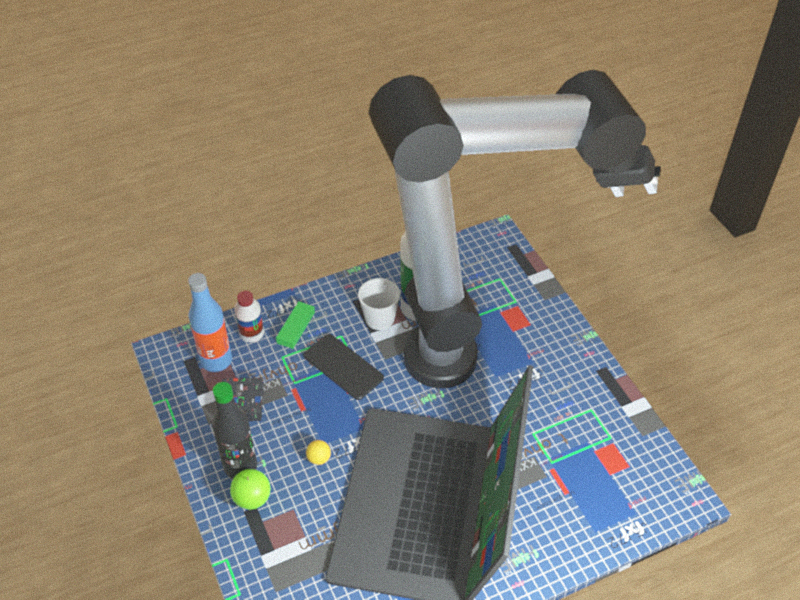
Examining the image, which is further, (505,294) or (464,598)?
(505,294)

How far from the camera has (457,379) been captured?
1.85m

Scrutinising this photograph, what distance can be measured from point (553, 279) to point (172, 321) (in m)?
1.42

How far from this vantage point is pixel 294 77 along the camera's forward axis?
3.79 metres

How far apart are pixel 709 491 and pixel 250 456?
2.598 ft

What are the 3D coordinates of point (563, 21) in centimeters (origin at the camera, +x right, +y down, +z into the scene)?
(65.5, -111.6, 401.7)

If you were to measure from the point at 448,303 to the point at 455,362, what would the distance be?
18.3 cm

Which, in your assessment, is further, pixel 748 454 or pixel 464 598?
pixel 748 454

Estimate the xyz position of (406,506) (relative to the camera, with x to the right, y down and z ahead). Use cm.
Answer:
(1.1, 35.0, 169.7)

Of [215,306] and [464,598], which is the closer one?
[464,598]

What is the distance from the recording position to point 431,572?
1.62 metres

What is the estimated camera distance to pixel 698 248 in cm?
322.4

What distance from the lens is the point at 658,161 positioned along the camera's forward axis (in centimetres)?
348.7

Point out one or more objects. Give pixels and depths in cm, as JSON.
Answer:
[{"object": "cup", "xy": [379, 302], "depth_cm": 197.9}]

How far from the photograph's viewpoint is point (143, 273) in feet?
10.37

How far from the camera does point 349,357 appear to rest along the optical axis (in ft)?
6.25

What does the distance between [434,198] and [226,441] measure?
20.90 inches

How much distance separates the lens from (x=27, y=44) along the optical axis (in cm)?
392.7
